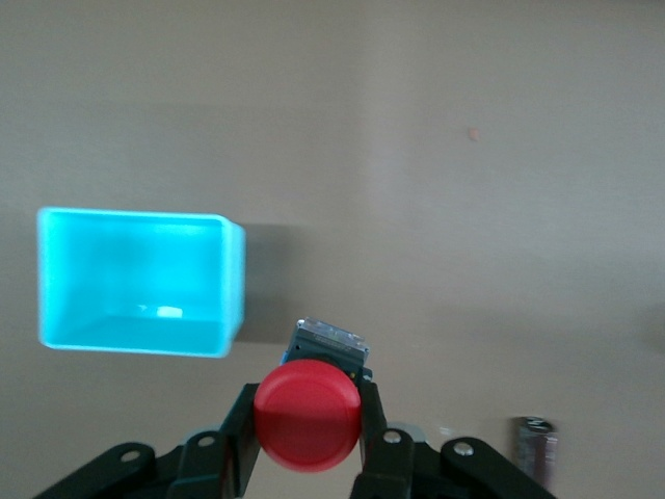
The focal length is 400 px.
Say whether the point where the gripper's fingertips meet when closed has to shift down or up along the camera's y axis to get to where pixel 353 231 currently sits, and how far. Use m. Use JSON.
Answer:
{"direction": "up", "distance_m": 0.083}

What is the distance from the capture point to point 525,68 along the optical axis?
1.160 ft

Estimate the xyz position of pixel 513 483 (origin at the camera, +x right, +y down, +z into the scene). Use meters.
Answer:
(0.042, 0.054, 0.094)

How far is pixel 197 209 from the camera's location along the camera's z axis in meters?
0.372

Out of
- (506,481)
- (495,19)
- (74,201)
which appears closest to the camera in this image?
(506,481)

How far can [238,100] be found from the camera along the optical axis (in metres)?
0.362

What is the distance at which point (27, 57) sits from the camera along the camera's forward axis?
1.189 feet

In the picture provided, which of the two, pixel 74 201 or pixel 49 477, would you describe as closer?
pixel 74 201

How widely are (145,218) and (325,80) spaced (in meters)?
0.200

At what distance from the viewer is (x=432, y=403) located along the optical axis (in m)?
0.386

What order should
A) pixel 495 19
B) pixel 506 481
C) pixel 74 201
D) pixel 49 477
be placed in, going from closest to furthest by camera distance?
1. pixel 506 481
2. pixel 495 19
3. pixel 74 201
4. pixel 49 477

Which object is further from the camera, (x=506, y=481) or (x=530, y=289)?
(x=530, y=289)

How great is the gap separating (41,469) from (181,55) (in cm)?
42.8

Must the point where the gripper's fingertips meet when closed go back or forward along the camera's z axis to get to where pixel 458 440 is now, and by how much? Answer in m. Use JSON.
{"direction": "back", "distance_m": 0.053}

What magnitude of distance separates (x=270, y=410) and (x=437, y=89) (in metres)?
0.316

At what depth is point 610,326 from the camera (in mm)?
375

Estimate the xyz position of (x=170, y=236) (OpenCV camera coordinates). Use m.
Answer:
(-0.155, -0.016, 0.377)

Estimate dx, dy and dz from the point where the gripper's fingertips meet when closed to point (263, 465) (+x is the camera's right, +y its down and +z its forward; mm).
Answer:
(-61, 147, 233)

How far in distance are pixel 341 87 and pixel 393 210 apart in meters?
0.119

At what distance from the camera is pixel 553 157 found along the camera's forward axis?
1.183 feet

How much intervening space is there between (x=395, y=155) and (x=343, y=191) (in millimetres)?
57

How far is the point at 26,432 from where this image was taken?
400 millimetres

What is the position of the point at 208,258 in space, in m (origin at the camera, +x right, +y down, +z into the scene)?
(-0.120, 0.004, 0.378)

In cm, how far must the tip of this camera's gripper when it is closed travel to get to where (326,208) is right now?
23.0

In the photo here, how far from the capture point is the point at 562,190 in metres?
0.363

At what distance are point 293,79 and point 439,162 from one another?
0.493ft

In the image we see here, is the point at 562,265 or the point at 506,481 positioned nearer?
the point at 506,481
